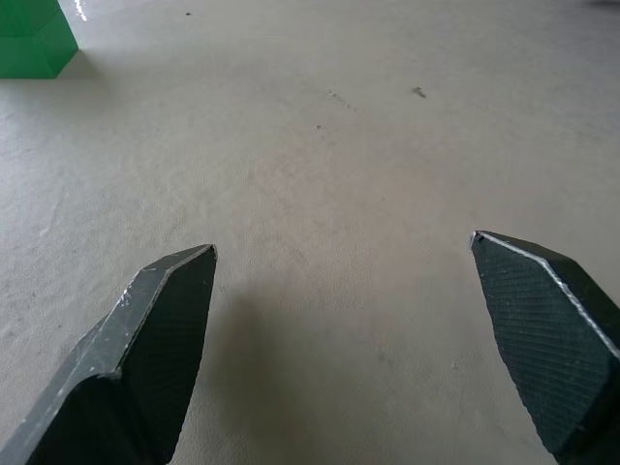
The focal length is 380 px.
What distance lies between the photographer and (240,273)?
0.366 feet

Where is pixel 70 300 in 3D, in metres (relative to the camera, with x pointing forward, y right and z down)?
(0.103, -0.066, 0.018)

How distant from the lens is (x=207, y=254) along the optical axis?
0.330 feet

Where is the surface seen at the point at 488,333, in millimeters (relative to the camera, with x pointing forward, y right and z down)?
(97, 46, 26)

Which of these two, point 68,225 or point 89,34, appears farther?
point 89,34

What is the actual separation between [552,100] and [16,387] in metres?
0.22

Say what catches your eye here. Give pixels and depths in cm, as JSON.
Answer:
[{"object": "green cube", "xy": [34, 44], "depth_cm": 17.3}]

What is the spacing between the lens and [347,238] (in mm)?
121

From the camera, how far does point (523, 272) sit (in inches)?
3.10

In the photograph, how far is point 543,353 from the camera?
7.1 cm

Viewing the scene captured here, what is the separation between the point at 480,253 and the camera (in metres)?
0.10

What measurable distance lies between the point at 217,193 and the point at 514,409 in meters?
0.11

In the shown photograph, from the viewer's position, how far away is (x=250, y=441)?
81 millimetres

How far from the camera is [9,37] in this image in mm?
171

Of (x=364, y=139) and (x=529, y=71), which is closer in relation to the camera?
(x=364, y=139)

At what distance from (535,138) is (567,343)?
11.9 cm

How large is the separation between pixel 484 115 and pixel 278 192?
10.0 cm

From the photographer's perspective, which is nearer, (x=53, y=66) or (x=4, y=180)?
(x=4, y=180)
